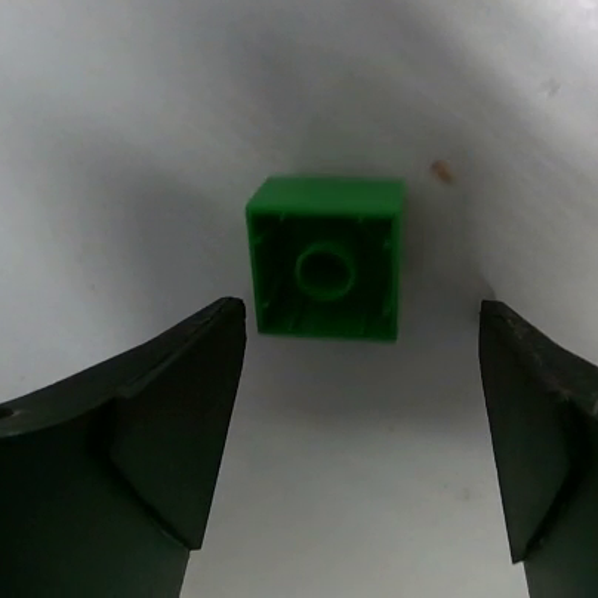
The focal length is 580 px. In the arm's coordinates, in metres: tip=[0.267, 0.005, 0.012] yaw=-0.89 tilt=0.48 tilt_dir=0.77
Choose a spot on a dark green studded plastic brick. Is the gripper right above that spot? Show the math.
Dark green studded plastic brick: at (323, 234)
Spot straight below the gripper: (358, 313)
Gap right in the image ≈ -0.006 m
Gap up in the image ≈ 0.027 m
Image right, in the arm's axes = (cos(yaw), sin(yaw)) = (cos(-0.89), sin(-0.89)) = (0.629, -0.777)
Image up, in the arm's axes = (-sin(yaw), cos(yaw)) = (0.777, 0.629)
Move = gap right × image right + gap up × image up = -0.006 × (0.629, -0.777) + 0.027 × (0.777, 0.629) = (0.017, 0.022) m
Target = tip + move = (0.267, 0.005) + (0.017, 0.022) = (0.284, 0.027) m
Length of the move = √(0.017² + 0.022²) = 0.028 m
Lined up (within 0.02 m)? 0.028 ≥ 0.02, so no
